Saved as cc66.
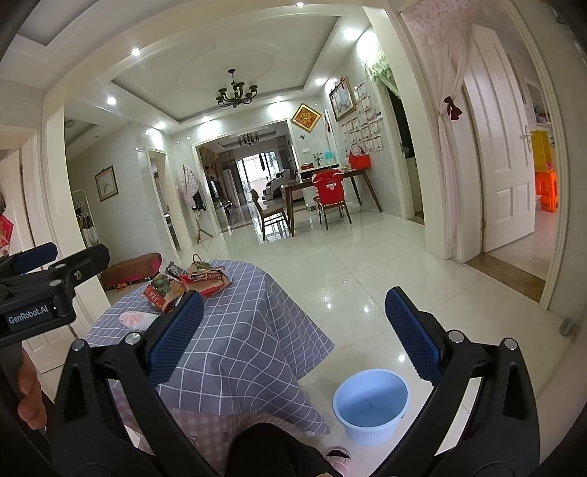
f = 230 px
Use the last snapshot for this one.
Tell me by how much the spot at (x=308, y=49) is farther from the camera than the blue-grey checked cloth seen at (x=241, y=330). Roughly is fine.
about 221cm
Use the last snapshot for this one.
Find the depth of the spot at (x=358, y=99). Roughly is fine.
about 292cm
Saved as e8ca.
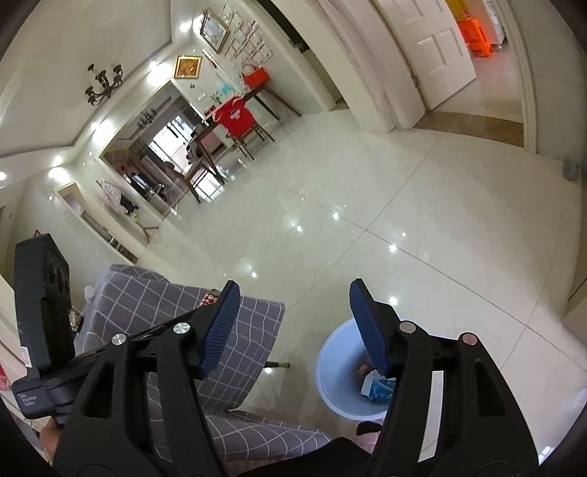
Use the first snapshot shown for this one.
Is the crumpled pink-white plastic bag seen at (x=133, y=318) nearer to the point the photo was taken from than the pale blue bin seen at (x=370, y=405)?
yes
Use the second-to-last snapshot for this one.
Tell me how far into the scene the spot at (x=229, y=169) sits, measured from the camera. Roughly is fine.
about 507cm
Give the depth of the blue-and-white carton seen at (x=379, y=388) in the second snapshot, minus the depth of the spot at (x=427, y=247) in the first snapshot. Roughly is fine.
-133cm
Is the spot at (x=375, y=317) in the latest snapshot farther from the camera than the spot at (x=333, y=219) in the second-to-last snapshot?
no
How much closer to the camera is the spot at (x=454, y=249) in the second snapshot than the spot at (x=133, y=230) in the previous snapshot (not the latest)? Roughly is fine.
223cm
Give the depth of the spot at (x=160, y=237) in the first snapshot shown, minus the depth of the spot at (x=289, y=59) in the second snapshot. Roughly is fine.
109cm
